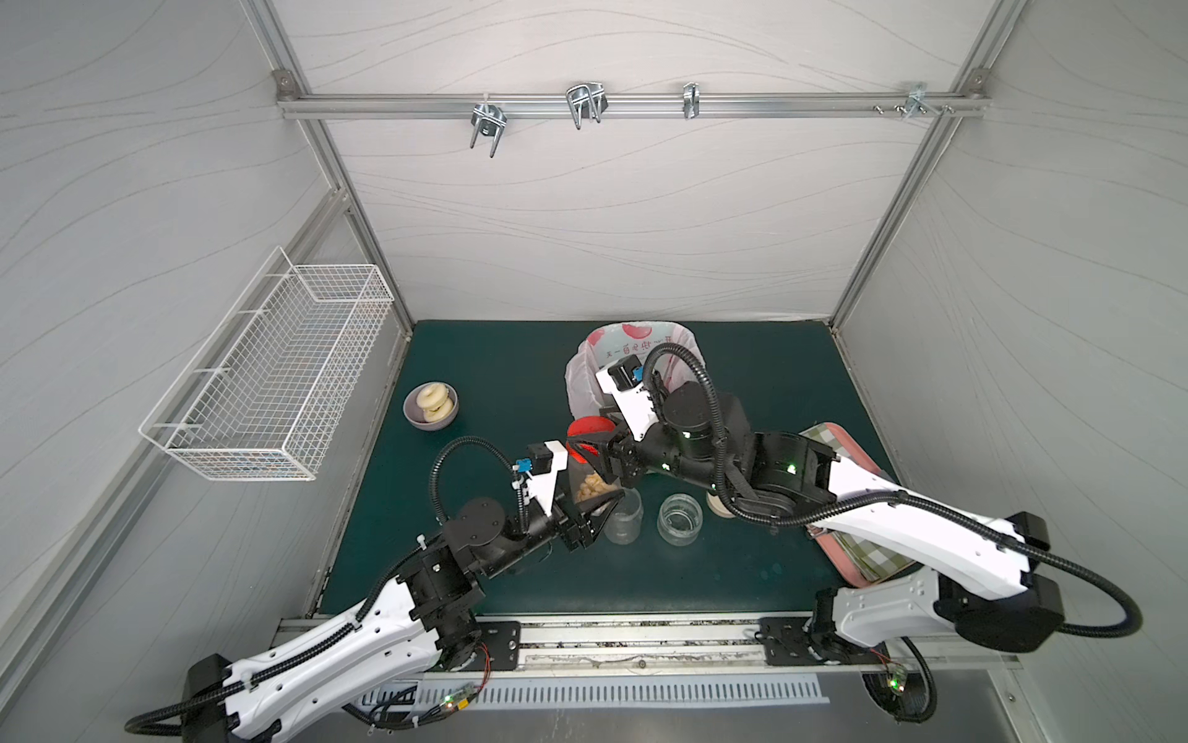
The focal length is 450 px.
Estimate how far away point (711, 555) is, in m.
0.860
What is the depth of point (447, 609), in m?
0.534
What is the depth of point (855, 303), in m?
1.199
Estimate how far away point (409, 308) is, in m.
1.219
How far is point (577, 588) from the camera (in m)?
0.845
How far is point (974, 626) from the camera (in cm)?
43.9
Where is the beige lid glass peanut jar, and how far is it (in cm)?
(680, 518), 89.3 cm
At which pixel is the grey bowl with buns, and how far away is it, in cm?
(431, 406), 98.3 cm
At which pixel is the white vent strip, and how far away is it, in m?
(740, 690), 0.714 m
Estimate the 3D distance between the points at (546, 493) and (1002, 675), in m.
0.806
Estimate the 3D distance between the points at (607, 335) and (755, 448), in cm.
45.5
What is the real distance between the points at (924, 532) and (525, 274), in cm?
96.4
